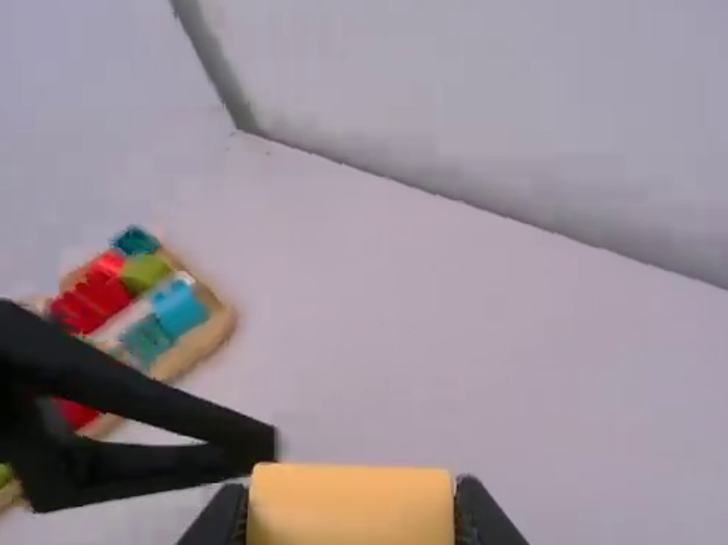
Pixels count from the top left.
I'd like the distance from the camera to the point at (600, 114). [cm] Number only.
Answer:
35.2
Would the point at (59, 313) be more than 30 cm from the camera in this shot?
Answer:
yes
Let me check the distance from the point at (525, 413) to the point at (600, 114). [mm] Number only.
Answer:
183
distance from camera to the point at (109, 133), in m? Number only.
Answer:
0.732
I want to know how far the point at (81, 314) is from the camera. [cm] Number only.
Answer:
51.0
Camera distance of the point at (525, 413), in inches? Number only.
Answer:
11.9
